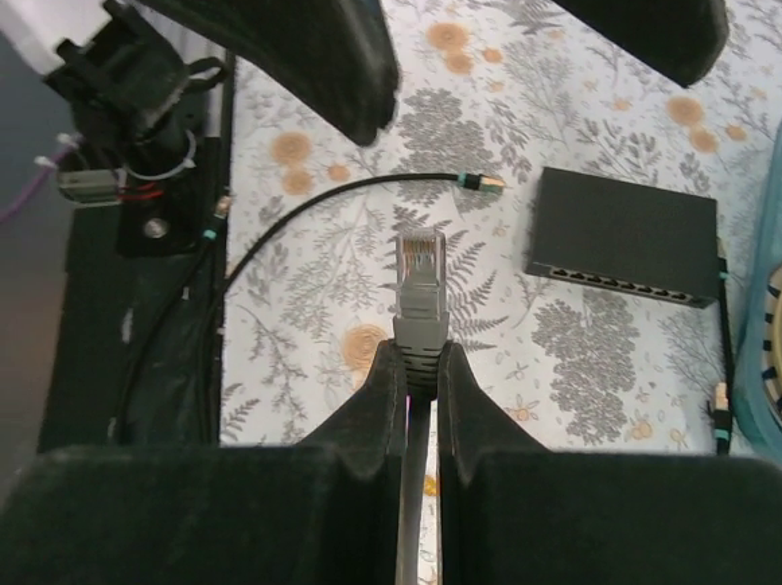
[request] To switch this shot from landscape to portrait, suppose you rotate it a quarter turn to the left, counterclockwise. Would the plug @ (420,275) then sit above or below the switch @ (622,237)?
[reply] below
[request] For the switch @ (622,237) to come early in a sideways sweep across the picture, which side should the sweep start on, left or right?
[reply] right
